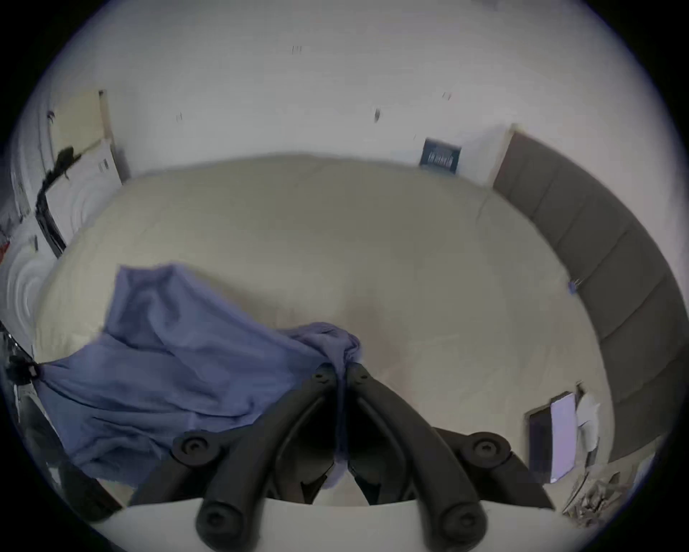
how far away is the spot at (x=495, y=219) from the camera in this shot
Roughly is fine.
54 cm
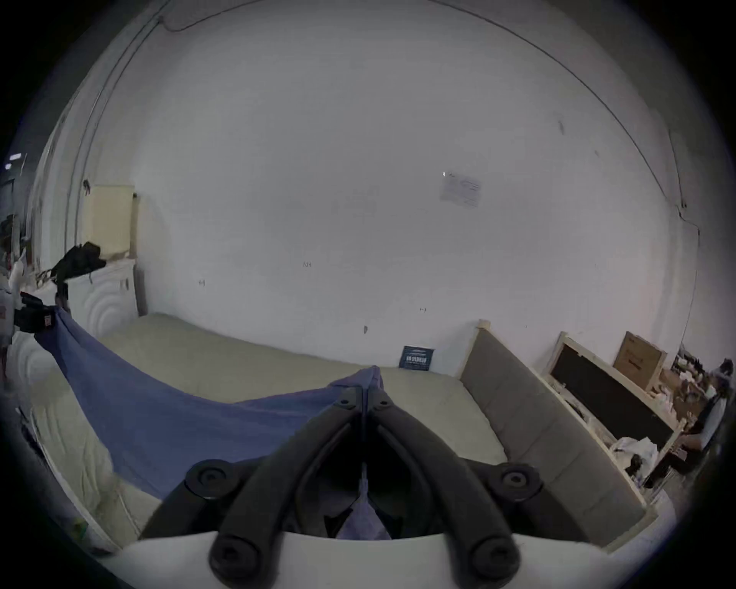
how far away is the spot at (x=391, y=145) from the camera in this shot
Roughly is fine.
88 cm
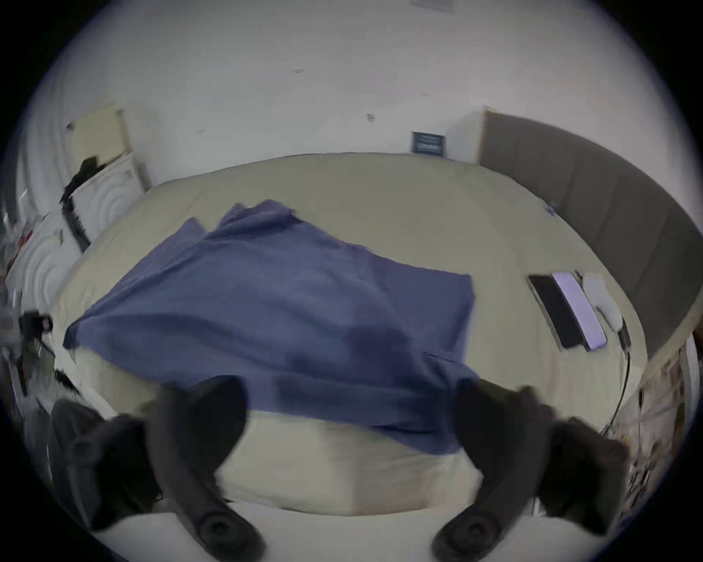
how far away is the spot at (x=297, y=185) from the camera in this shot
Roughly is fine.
57 cm
